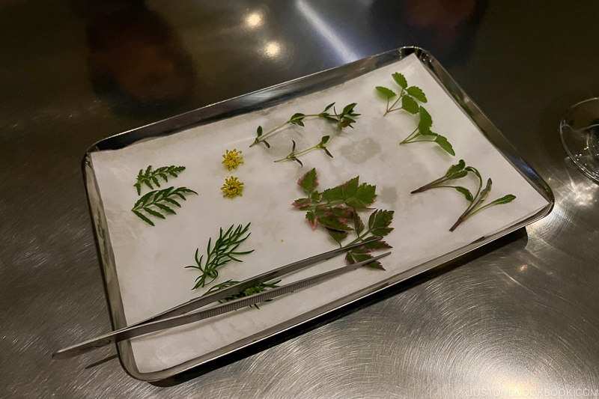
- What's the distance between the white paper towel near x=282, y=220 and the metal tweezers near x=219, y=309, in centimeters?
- It comes to 7.2 cm.
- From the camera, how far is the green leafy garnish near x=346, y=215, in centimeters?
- It's about 33.0 cm away.
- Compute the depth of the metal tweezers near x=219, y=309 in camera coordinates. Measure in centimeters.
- 29.0 cm.
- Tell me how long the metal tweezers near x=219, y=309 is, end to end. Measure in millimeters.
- Best guess, 187 mm.
